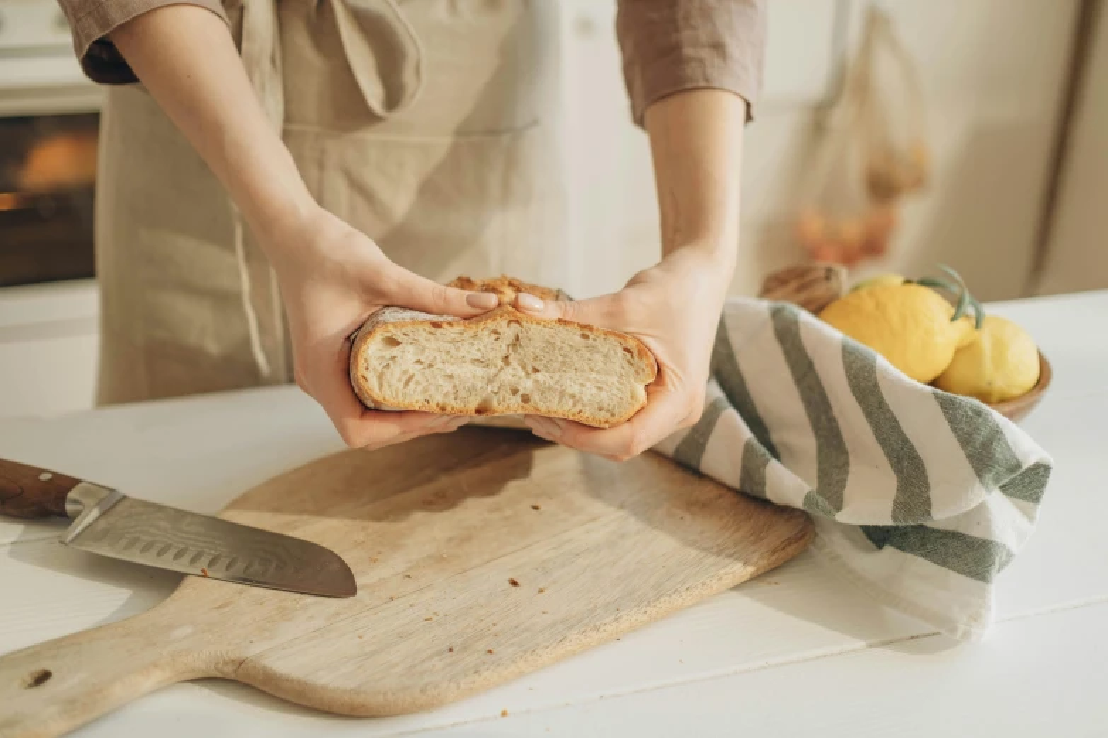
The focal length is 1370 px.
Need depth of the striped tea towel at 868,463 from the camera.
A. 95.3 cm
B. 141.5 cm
A
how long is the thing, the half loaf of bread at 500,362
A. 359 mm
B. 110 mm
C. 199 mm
C
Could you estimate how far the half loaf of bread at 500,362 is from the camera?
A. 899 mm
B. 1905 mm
A
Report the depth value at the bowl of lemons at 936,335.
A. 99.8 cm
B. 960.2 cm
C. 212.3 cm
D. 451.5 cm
A
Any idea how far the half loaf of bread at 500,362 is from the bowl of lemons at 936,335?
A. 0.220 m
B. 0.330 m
B
